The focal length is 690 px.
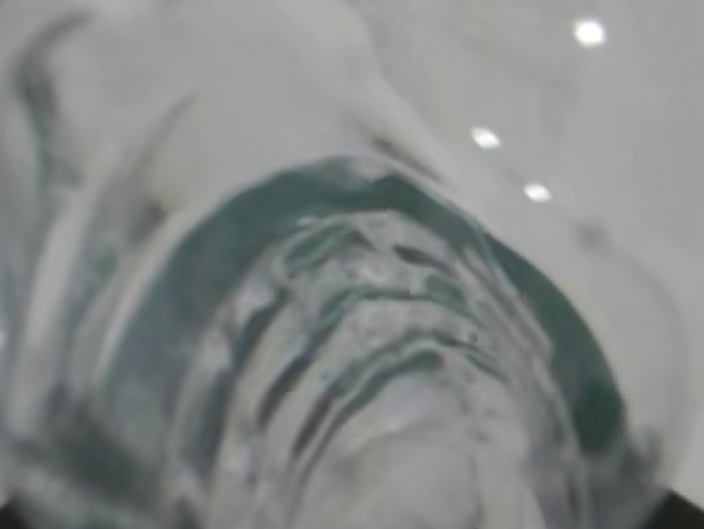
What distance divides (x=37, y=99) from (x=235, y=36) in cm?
9.0

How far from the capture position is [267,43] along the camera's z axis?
0.309 metres

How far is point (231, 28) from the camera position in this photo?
12.22 inches

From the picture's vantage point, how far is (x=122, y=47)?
290mm

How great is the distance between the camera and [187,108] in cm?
27.4

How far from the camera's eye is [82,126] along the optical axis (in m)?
0.258

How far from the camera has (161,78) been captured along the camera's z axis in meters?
0.284

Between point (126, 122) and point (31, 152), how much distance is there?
3.6 cm

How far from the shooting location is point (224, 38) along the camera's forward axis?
306 mm

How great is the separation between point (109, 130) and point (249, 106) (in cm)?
5.6

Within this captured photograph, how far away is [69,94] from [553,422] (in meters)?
0.236

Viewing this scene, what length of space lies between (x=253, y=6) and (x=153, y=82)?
7.1cm

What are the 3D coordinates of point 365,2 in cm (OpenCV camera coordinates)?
(0.7, -12.8, 33.8)

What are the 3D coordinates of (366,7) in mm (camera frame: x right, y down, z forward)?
(7, -125, 336)

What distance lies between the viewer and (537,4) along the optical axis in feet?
1.118

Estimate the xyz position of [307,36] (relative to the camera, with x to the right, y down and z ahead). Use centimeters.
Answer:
(-2.0, -10.5, 31.7)

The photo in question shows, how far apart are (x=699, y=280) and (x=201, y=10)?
0.258m

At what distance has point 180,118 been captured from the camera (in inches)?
10.59
